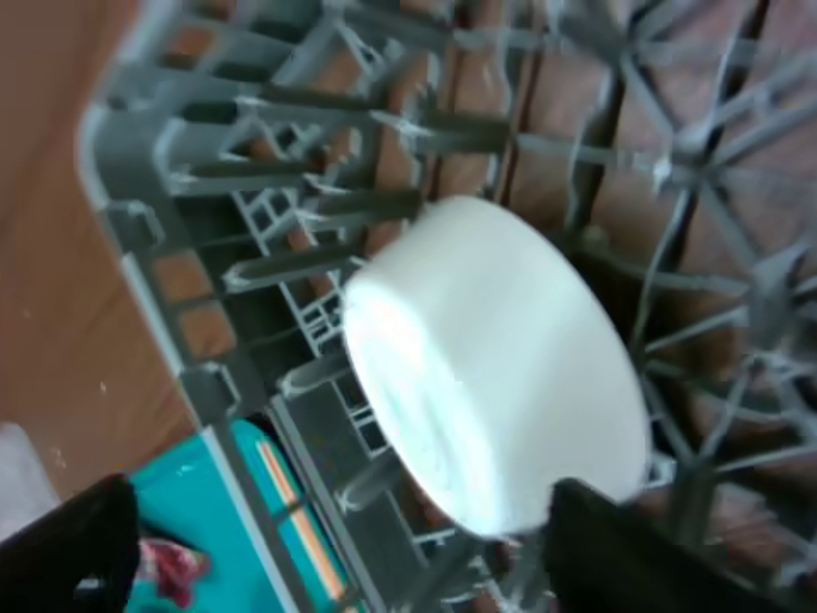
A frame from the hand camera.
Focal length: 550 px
- left or right of the jaws: the bowl at pixel (499,368)
Reply in plain English.
- It's right for the bowl at pixel (499,368).
- Is the bowl at pixel (499,368) beyond where the jaws end up after a 1.5 inches advance along their pointing direction? (Y/N)
- Y.
